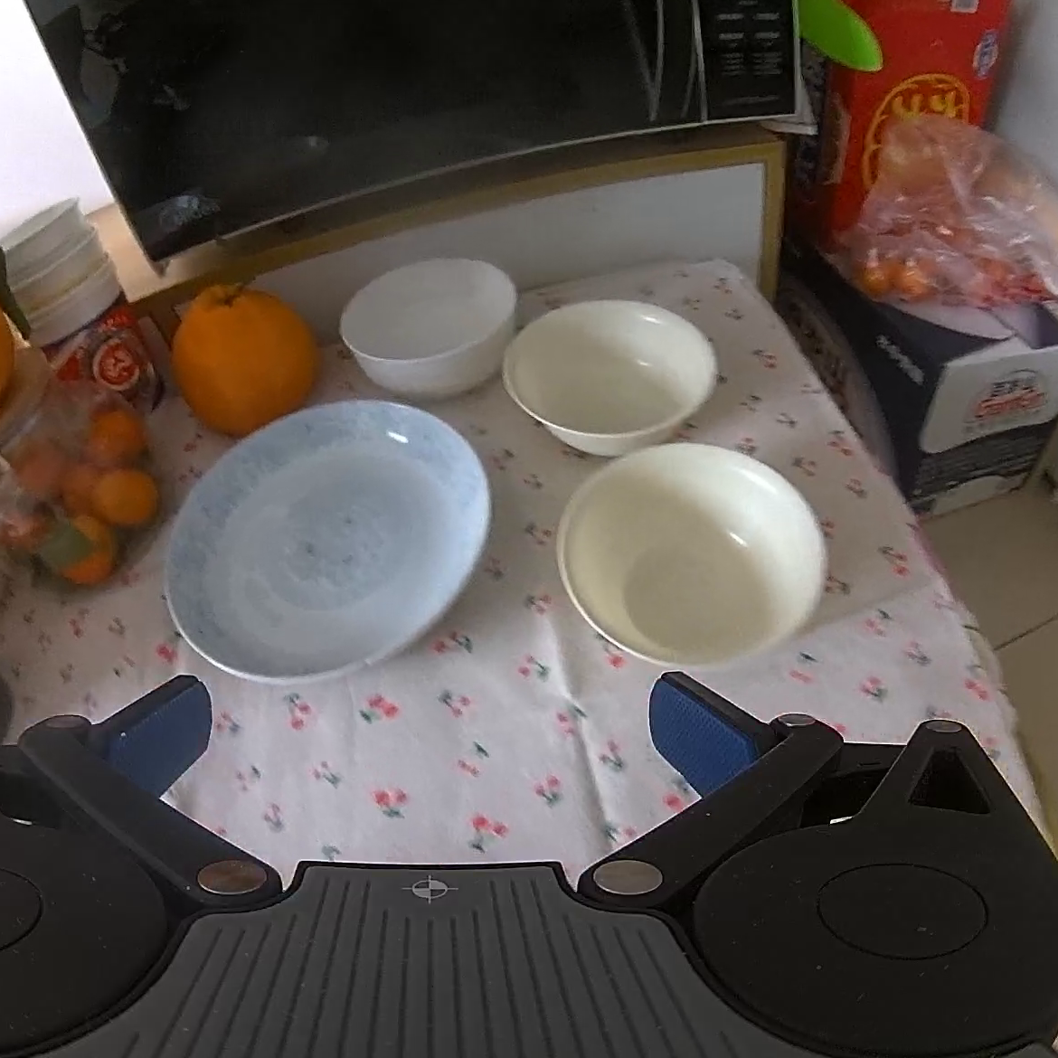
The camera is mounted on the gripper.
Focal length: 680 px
Operator: Width across the pale blue-grey plate at (336, 532), please.
Robot: around 17.7 centimeters
Operator: How far is the microwave at (256, 58) from the pale blue-grey plate at (336, 532)?
Robot: around 27.5 centimeters
